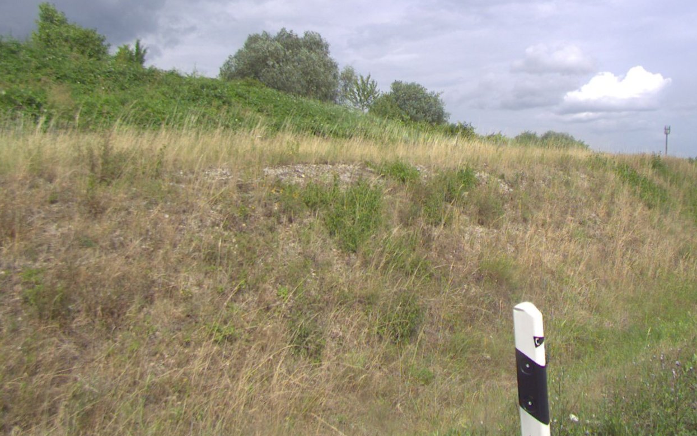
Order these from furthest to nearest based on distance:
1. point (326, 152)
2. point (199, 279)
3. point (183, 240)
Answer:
point (326, 152), point (183, 240), point (199, 279)

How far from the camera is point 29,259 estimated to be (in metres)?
5.48

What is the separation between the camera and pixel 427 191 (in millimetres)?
8811

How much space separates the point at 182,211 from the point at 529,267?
510 cm

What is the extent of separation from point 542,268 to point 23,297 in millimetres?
6794

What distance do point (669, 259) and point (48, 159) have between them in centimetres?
1072

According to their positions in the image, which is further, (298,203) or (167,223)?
(298,203)

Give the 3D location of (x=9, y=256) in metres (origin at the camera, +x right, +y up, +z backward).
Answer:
(-3.04, -0.33, -5.37)

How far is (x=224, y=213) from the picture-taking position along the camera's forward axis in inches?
271

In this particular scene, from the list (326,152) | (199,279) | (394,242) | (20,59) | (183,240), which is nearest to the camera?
(199,279)

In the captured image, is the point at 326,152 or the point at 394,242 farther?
the point at 326,152

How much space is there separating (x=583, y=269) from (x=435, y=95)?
2731 inches

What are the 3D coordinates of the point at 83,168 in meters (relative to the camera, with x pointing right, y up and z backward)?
(-3.05, 0.56, -6.78)

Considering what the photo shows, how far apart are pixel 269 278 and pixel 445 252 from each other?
2.90 m

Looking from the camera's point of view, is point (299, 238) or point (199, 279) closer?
point (199, 279)

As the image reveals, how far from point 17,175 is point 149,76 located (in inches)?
651

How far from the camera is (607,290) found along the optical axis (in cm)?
852

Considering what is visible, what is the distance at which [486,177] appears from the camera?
432 inches

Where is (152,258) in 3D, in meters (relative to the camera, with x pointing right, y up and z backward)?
(-1.97, -0.39, -5.87)

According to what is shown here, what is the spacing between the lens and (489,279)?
300 inches

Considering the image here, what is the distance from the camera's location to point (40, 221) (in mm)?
5744

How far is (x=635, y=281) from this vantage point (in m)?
9.42

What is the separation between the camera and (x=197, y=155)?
315 inches
